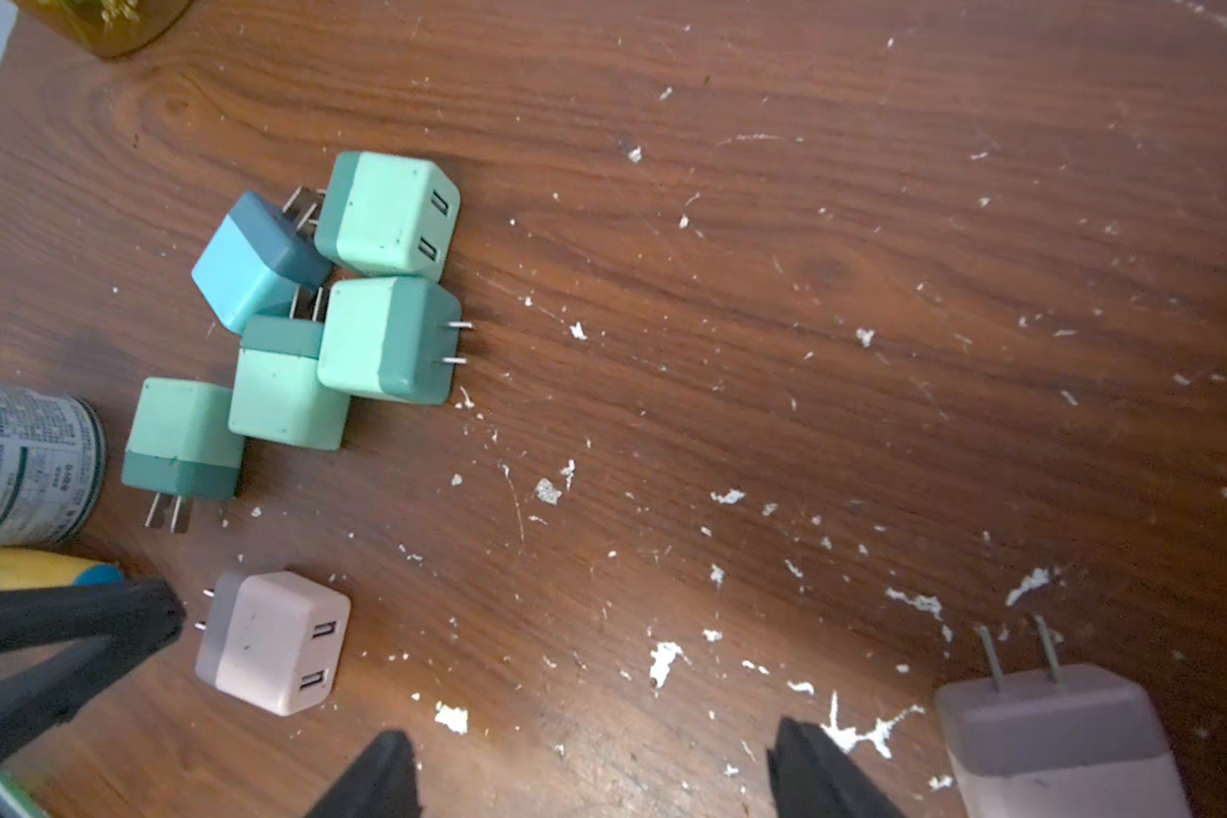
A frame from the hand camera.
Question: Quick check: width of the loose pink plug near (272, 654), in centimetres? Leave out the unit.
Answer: 5.3

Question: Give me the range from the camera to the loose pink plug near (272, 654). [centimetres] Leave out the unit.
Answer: 21.3

